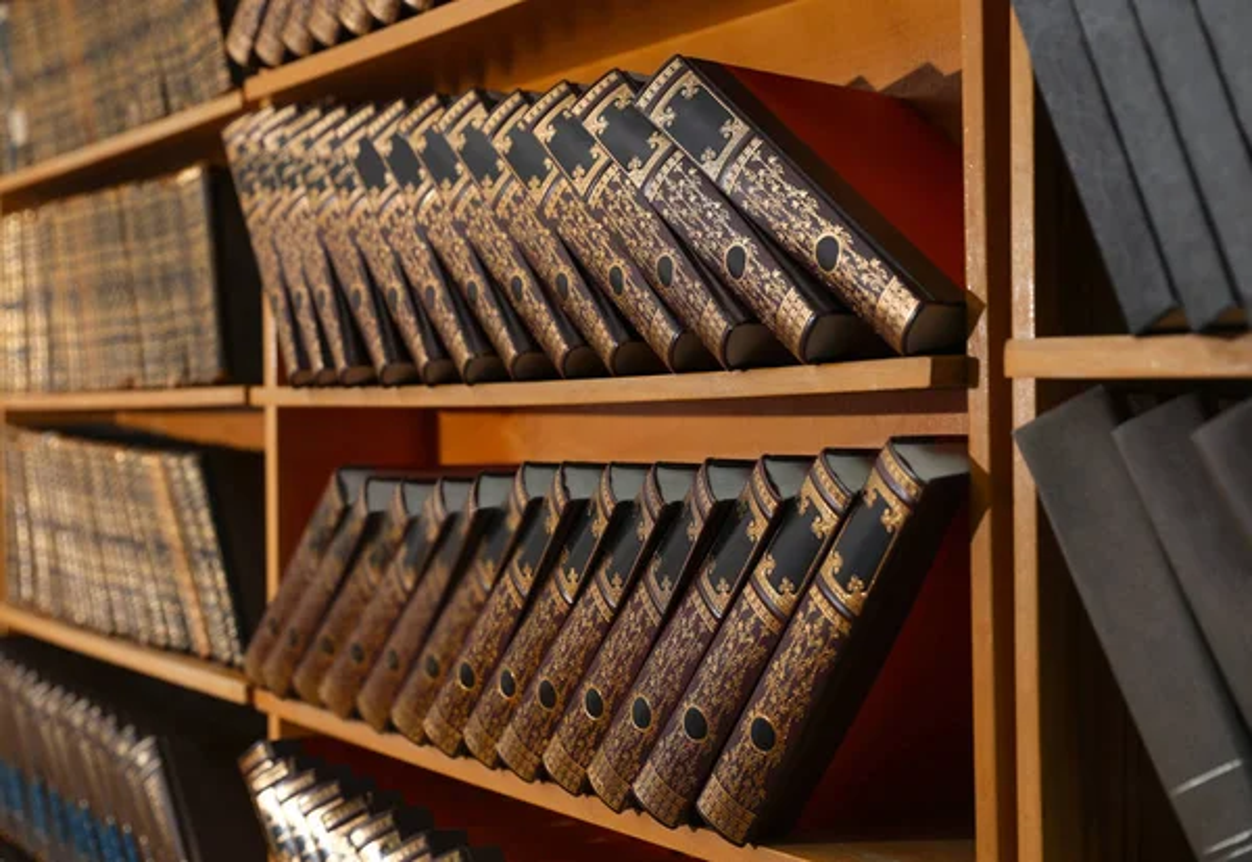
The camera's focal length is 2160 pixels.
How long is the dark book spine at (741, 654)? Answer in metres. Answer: 0.27
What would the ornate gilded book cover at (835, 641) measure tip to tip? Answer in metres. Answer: 0.31
